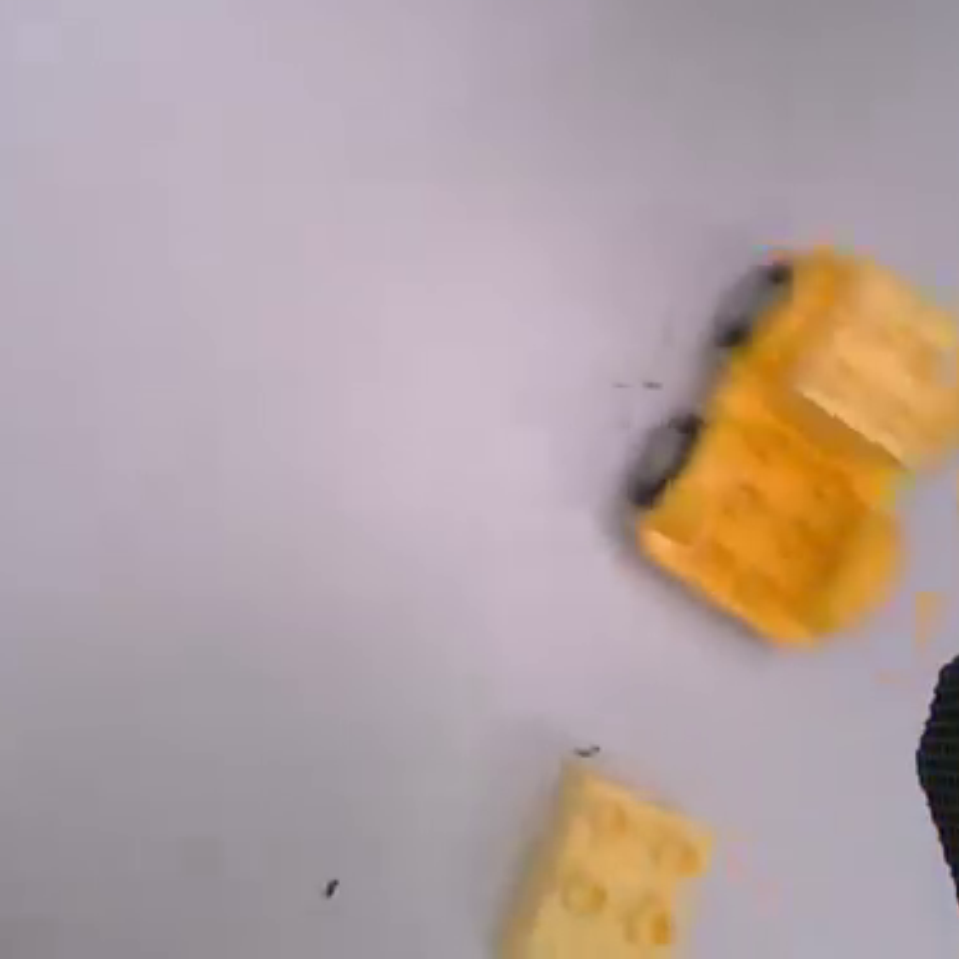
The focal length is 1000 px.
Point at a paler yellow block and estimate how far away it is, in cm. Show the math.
Location: (615, 868)
Edges: (535, 858), (687, 917)
Apparent size = sqrt((687 - 535)**2 + (917 - 858)**2) = 163 px
Physical size ~ 3.5 cm
Depth = focal length * physical size / apparent size = 1000 * 3.5 / 163 = 21.5 cm
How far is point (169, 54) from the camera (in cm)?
26.2
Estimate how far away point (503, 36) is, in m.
0.276
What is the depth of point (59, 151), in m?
0.253
